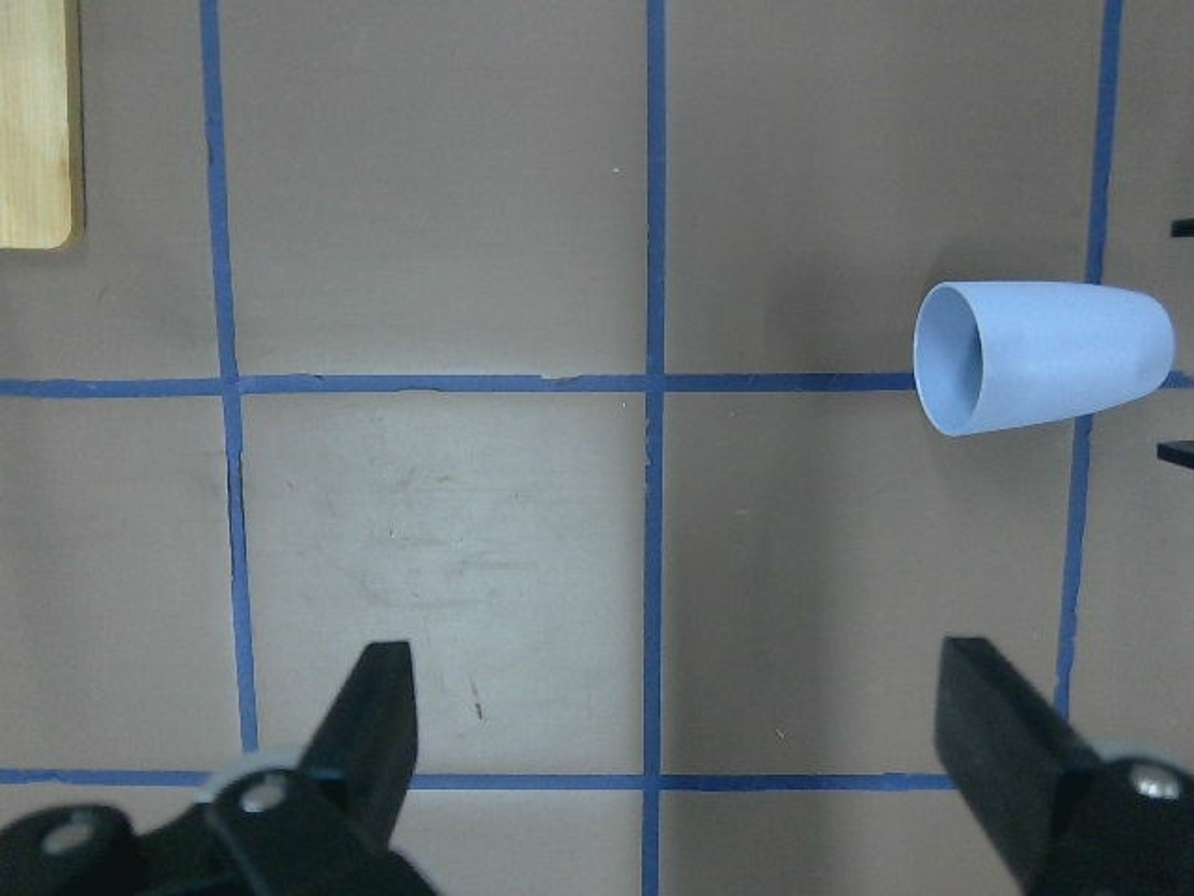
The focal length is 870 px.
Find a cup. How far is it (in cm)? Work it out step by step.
Pixel: (1010, 355)
Endpoints: (1044, 282), (1044, 420)
Size in the image = 420 - 282 = 138 px
Actual size: about 6.8 cm
Depth = focal length * actual size / size in the image = 870 * 6.8 / 138 = 42.9 cm
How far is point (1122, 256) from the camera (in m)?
0.47
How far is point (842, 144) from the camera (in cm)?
46.8
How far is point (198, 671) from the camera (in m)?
0.52
